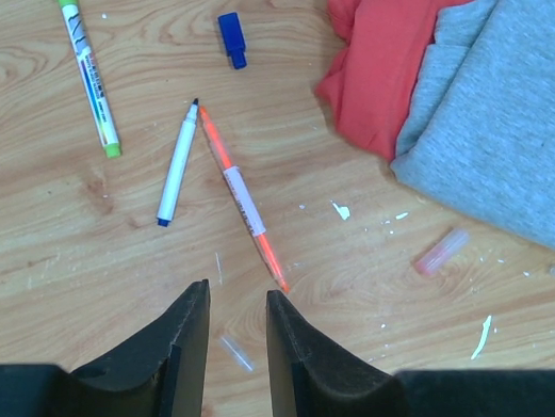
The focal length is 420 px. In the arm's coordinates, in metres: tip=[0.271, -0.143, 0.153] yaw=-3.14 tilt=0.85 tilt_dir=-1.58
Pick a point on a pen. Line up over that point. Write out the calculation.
Pen: pixel (173, 183)
Where the gripper would land: (235, 262)
Gap right in the picture: about -0.043 m
Gap up in the picture: about 0.052 m
Picture right, in the arm's axes = (cos(yaw), sin(yaw)) = (cos(-3.14), sin(-3.14)) = (-1.000, -0.002)
Picture up, in the arm's axes = (-sin(yaw), cos(yaw)) = (0.002, -1.000)
Move = gap right * picture right + gap up * picture up = -0.043 * (-1.000, -0.002) + 0.052 * (0.002, -1.000) = (0.043, -0.052) m
Goal = tip + move = (0.271, -0.143) + (0.043, -0.052) = (0.314, -0.195) m
Distance to move = sqrt(0.043^2 + (-0.052)^2) = 0.067 m
Already lined up (within 0.02 m)? 0.067 >= 0.02, so no
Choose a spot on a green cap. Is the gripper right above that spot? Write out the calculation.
Green cap: pixel (114, 150)
Where the gripper would land: (235, 262)
Gap right in the picture: about -0.082 m
Gap up in the picture: about 0.072 m
Picture right, in the arm's axes = (cos(yaw), sin(yaw)) = (cos(-3.14), sin(-3.14)) = (-1.000, -0.002)
Picture up, in the arm's axes = (-sin(yaw), cos(yaw)) = (0.002, -1.000)
Move = gap right * picture right + gap up * picture up = -0.082 * (-1.000, -0.002) + 0.072 * (0.002, -1.000) = (0.082, -0.072) m
Goal = tip + move = (0.271, -0.143) + (0.082, -0.072) = (0.353, -0.215) m
Distance to move = sqrt(0.082^2 + (-0.072)^2) = 0.109 m
Lined up (within 0.02 m)? 0.109 >= 0.02, so no
